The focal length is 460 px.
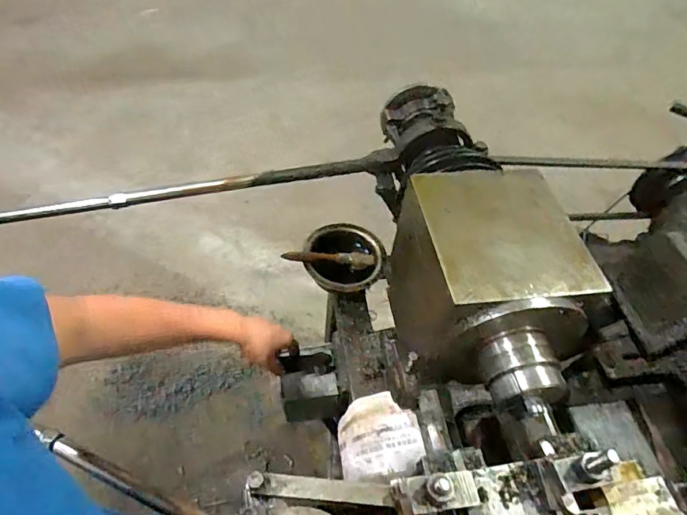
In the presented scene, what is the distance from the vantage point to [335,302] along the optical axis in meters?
0.762

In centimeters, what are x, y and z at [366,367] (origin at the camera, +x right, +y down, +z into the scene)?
(3.5, 16.5, 68.7)

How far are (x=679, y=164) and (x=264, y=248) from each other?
1339mm

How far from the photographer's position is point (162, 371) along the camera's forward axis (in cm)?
140.6

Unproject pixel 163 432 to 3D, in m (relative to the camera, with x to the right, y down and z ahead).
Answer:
(-0.501, 0.489, 1.272)

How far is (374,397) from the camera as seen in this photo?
24.96 inches

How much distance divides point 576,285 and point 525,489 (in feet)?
0.613

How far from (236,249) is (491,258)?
4.577ft

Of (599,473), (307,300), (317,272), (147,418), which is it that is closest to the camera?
(599,473)

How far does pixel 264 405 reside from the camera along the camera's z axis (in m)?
1.349

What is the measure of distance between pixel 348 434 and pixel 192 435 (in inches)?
32.08

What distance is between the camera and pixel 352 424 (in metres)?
0.634

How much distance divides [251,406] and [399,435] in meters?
0.851

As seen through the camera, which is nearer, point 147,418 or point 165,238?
point 147,418

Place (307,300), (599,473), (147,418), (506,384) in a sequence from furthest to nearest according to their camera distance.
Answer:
(307,300), (147,418), (506,384), (599,473)

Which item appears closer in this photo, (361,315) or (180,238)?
(361,315)

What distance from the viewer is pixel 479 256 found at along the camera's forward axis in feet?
1.394

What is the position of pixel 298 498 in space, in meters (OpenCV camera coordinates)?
(-0.040, 0.215, 0.408)

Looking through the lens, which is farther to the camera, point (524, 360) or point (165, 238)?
point (165, 238)

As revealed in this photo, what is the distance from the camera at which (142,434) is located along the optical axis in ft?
4.132

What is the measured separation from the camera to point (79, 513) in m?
0.268

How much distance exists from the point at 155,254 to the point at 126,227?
152 millimetres

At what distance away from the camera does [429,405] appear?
51.6cm
